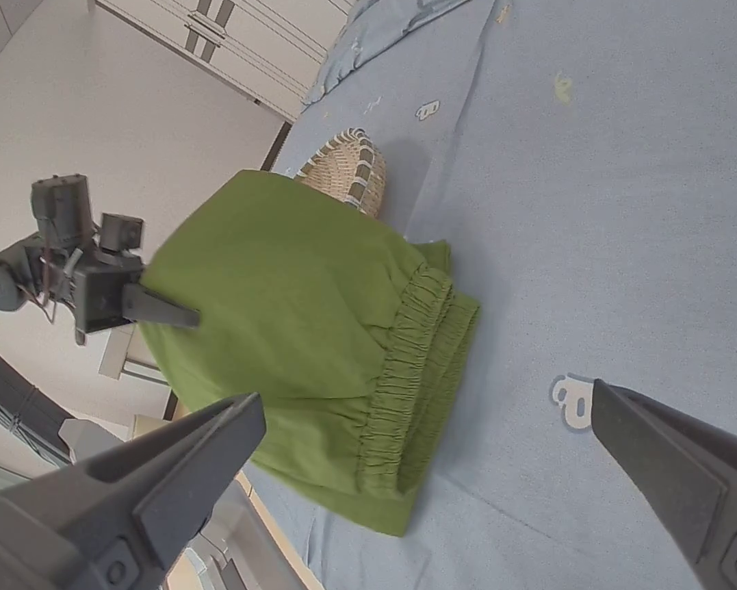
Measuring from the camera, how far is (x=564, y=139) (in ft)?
0.870

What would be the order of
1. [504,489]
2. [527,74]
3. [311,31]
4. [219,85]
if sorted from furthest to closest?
[219,85]
[311,31]
[527,74]
[504,489]

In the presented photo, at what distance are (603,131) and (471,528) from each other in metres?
0.331

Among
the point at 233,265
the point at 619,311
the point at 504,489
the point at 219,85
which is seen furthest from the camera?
the point at 219,85

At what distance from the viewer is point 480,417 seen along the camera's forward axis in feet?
0.865

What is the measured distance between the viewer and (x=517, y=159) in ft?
1.005

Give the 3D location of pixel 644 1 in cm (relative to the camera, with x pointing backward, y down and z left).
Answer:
(-21.1, -28.6, -27.6)

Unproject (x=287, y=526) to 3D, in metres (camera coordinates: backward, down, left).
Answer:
(-0.412, 0.286, 0.104)

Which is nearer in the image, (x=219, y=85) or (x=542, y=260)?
(x=542, y=260)

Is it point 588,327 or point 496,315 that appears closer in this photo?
point 588,327

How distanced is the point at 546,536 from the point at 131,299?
13.61 inches

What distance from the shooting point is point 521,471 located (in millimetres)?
223

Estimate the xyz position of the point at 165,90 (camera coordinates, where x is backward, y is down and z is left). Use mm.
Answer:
(-2375, -1536, 1689)

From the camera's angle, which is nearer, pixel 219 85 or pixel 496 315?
pixel 496 315

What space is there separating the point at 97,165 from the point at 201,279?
117.47 inches

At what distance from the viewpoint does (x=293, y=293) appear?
0.877 feet

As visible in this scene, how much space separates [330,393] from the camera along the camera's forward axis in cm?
26.4

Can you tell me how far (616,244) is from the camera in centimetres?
20.9

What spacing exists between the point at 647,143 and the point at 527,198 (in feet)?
0.366

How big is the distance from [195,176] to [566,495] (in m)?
3.127

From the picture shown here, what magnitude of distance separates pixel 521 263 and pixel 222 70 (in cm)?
241.4

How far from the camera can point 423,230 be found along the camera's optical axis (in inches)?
15.15

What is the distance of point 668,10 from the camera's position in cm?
18.9
